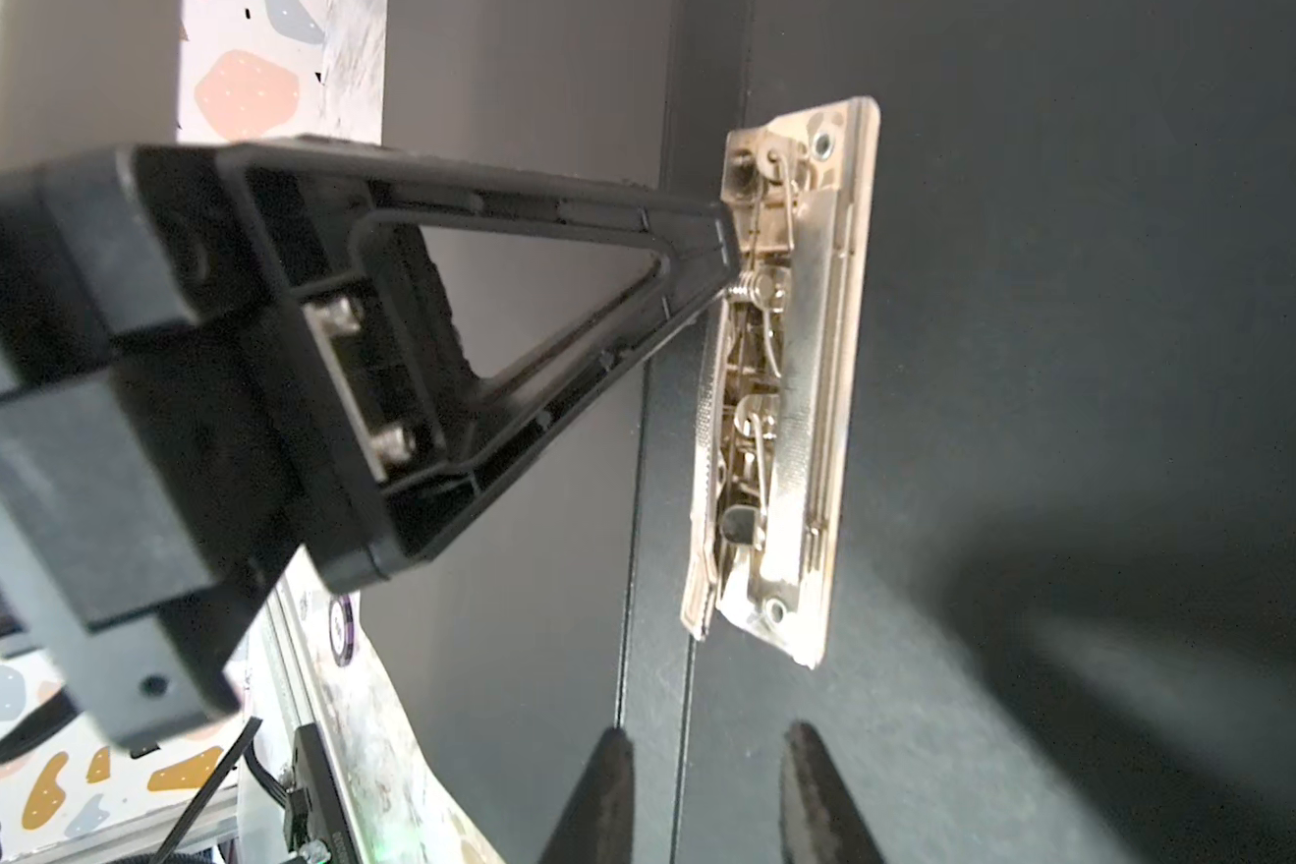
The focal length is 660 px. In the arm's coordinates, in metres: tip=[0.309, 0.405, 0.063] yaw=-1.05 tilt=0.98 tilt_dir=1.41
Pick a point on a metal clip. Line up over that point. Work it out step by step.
Metal clip: pixel (796, 177)
Where the gripper would land: (859, 691)
Gap right in the picture ≈ -0.007 m
Gap up in the picture ≈ 0.090 m
Picture right, in the arm's axes = (cos(yaw), sin(yaw)) = (cos(-1.05), sin(-1.05)) = (0.498, -0.867)
Picture up, in the arm's axes = (-sin(yaw), cos(yaw)) = (0.867, 0.498)
Move = gap right × picture right + gap up × picture up = -0.007 × (0.498, -0.867) + 0.090 × (0.867, 0.498) = (0.075, 0.051) m
New position = tip + move = (0.309, 0.405) + (0.075, 0.051) = (0.384, 0.456) m
Length of the move = √(0.075² + 0.051²) = 0.091 m
Lined up before the move (within 0.02 m)? 0.091 ≥ 0.02, so no
